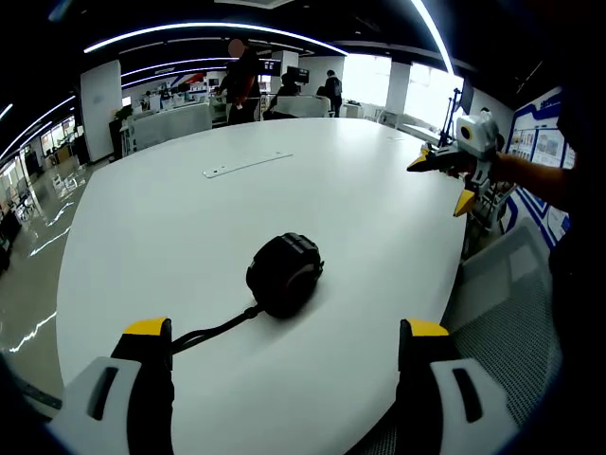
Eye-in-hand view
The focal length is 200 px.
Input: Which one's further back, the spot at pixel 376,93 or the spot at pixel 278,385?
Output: The spot at pixel 376,93.
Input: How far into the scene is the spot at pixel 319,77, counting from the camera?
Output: 5395 millimeters.
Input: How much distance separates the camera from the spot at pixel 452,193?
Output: 573 millimeters.
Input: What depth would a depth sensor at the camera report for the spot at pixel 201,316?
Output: 210 millimeters.
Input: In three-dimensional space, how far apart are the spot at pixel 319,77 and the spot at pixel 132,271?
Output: 7561 millimeters.
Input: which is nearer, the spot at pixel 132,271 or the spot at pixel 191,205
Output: The spot at pixel 132,271.
